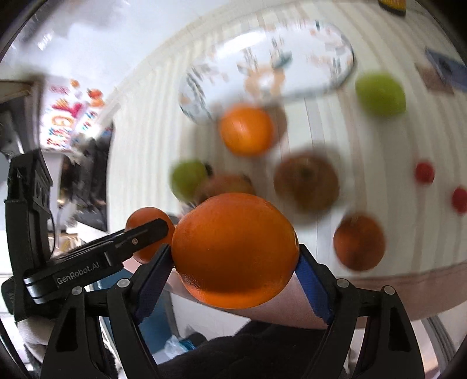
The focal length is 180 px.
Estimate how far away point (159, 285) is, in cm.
8.4
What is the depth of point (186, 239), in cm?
9.5
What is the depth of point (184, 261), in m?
0.093
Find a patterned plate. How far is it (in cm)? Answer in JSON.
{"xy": [265, 66], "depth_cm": 20.9}
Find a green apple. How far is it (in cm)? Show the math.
Position in the image: (188, 174)
Endpoints: (175, 196), (198, 160)
Size in pixels = √((198 - 175)² + (196 - 160)²) = 43 px
Actual size ≈ 5.8 cm
Depth = focal length · actual size / size in pixels = 180 · 5.8 / 43 = 24.3 cm
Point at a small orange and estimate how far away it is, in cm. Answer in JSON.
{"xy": [247, 129], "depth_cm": 17.6}
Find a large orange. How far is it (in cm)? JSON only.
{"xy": [235, 247], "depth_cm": 8.6}
